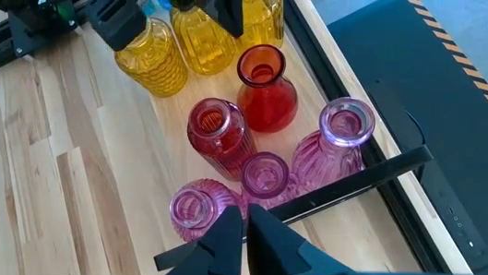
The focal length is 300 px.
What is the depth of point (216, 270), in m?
0.061
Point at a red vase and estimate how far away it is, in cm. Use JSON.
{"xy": [267, 96], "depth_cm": 28.7}
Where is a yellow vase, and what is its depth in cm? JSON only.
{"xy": [148, 60], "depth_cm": 32.5}
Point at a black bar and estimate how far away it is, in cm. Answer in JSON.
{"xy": [351, 185], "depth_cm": 19.5}
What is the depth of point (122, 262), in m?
0.408
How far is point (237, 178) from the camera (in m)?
0.304
